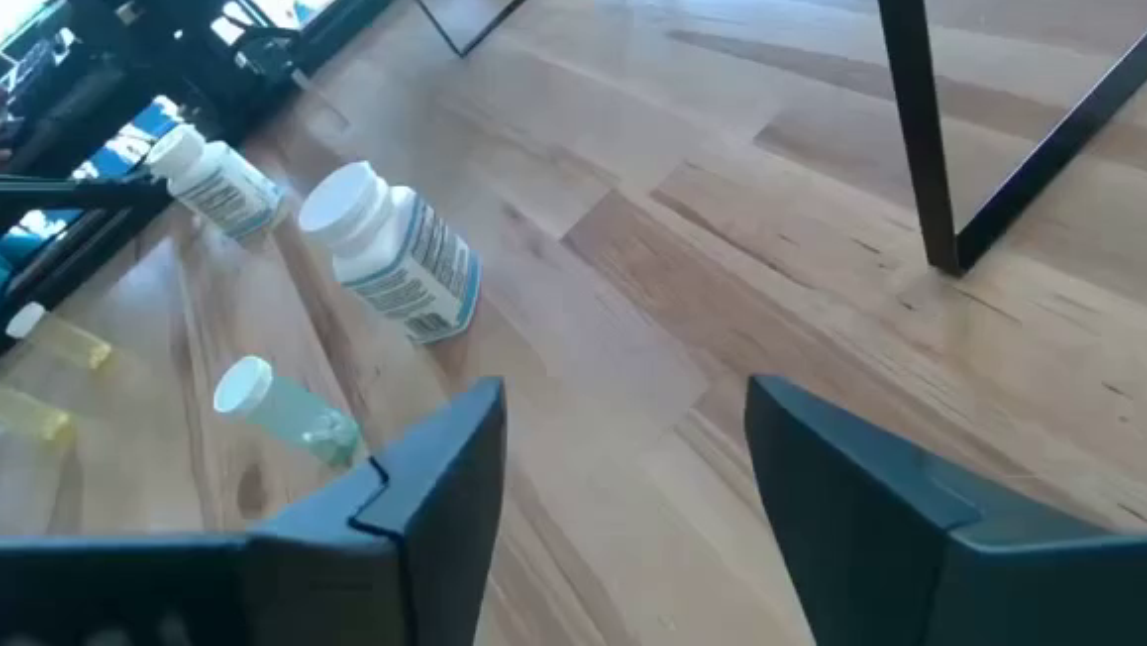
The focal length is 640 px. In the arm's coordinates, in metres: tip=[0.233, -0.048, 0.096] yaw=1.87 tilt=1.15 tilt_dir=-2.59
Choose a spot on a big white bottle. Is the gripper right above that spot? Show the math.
Big white bottle: pixel (407, 262)
Spot straight below the gripper: (806, 586)
Offset right in the image: about -0.126 m
Offset up in the image: about 0.138 m
Image right, in the arm's axes = (cos(yaw), sin(yaw)) = (cos(1.87), sin(1.87)) = (-0.295, 0.956)
Image up, in the arm's axes = (-sin(yaw), cos(yaw)) = (-0.956, -0.295)
Move = offset right * image right + offset up * image up = -0.126 * (-0.295, 0.956) + 0.138 * (-0.956, -0.295) = (-0.095, -0.161) m
Goal = tip + move = (0.233, -0.048) + (-0.095, -0.161) = (0.138, -0.209) m
Length of the move = sqrt((-0.095)^2 + (-0.161)^2) = 0.187 m
Lined up (within 0.02 m)? 0.187 >= 0.02, so no
